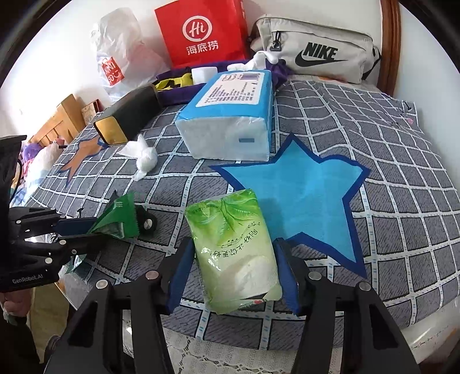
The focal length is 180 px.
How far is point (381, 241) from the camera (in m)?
0.107
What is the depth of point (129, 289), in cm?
6.5
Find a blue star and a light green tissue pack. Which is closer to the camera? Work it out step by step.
Blue star: pixel (304, 192), depth ≈ 14.6 cm
Light green tissue pack: pixel (233, 249), depth ≈ 10.6 cm
Depths: 10.6 < 14.6
Answer: light green tissue pack
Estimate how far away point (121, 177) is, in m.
0.204
